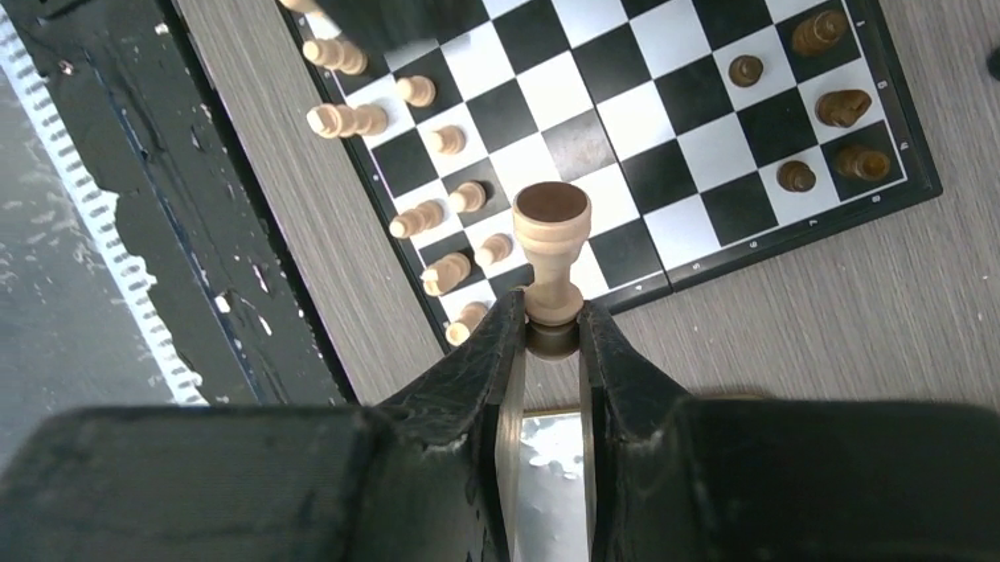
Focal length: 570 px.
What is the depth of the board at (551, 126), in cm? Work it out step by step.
True span: about 28.1 cm
Edge pixels: (370, 192), (879, 8)
Span in the image = sqrt((879 - 370)^2 + (192 - 8)^2) = 541 px
Distance from the camera = focal length * true span / span in the image = 570 * 28.1 / 541 = 29.6 cm
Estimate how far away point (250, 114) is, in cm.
35.3
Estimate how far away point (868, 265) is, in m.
0.308
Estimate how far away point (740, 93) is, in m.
0.286
